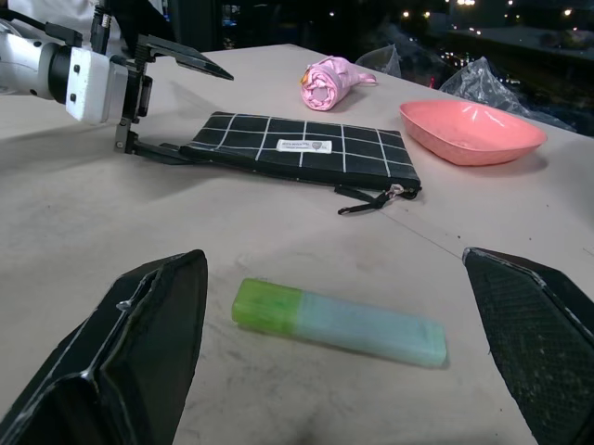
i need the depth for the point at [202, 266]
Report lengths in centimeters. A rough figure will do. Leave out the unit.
10
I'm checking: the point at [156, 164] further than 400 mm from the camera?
No
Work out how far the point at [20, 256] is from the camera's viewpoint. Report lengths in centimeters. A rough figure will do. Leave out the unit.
23
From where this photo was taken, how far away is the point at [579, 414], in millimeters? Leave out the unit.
61
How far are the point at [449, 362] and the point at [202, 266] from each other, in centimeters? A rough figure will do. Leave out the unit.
15
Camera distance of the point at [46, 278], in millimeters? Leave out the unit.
217
